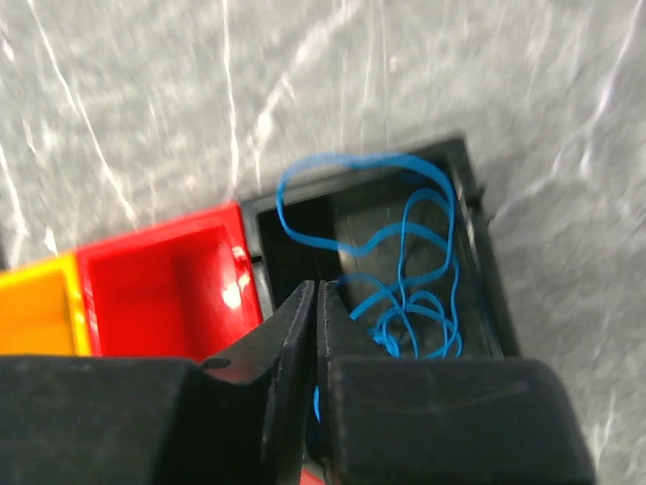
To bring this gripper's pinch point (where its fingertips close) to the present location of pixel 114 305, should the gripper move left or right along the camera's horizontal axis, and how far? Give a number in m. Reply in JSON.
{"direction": "left", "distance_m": 0.136}

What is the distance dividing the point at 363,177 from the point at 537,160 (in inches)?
4.82

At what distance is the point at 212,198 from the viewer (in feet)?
1.020

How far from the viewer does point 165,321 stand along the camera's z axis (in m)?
0.293

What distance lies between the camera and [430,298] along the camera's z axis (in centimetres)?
25.6

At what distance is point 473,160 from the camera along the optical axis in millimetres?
255

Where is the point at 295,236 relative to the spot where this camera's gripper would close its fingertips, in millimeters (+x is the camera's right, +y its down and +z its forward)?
(-16, -21, 96)

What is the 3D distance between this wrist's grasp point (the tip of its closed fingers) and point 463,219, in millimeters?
80

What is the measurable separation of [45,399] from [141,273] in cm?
27.1

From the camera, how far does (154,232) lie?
233 mm

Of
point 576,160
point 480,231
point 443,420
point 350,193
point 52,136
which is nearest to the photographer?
point 443,420

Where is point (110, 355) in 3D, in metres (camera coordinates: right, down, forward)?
(-0.138, 0.072, 0.247)

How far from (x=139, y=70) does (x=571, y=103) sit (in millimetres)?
331

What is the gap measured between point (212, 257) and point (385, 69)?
18.6 centimetres

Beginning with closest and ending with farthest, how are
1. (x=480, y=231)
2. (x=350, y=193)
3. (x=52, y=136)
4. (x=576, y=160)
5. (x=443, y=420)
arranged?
(x=443, y=420)
(x=480, y=231)
(x=350, y=193)
(x=576, y=160)
(x=52, y=136)

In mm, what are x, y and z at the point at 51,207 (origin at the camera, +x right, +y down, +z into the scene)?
(-256, -30, 361)

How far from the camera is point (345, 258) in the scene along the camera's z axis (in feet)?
0.898

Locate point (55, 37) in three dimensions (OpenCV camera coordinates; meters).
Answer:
(-0.257, -0.189, 0.367)

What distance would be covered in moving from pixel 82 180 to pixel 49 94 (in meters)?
0.093

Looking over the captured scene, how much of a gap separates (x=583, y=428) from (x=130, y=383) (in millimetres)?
277

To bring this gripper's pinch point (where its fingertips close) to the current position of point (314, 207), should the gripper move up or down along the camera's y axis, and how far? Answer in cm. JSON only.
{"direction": "up", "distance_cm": 3.8}

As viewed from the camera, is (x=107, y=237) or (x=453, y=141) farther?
(x=107, y=237)

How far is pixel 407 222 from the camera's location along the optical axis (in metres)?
0.262

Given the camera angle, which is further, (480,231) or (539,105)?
(539,105)

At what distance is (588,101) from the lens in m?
0.236

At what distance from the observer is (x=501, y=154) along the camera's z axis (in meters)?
0.250

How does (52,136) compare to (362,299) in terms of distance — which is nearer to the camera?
(362,299)
